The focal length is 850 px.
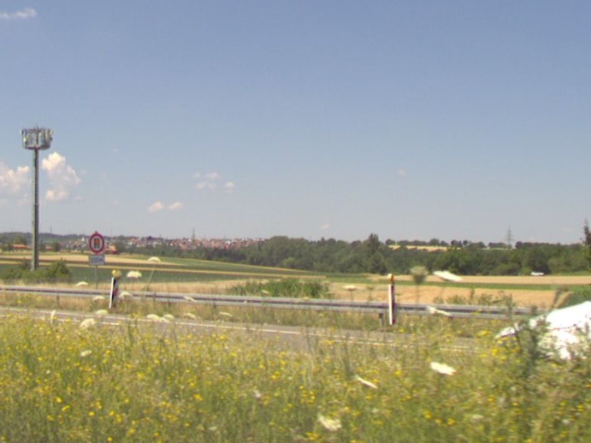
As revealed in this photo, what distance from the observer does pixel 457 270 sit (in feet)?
7.51

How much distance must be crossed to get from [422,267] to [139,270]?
209 cm

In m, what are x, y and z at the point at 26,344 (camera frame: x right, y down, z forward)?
(-5.27, 2.33, 16.04)

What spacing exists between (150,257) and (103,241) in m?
26.7

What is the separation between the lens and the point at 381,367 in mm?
13701

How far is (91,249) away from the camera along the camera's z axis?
30581 millimetres

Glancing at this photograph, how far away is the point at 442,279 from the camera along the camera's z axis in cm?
245

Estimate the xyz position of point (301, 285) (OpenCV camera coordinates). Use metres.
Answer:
(0.10, 2.15, 29.78)

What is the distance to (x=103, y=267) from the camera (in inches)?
1216

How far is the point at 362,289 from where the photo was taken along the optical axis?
4243 mm

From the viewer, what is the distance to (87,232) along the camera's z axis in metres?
30.3

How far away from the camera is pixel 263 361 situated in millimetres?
13980

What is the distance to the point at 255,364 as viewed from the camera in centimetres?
1336

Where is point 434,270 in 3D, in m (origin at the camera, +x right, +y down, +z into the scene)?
(0.36, 0.13, 2.39)
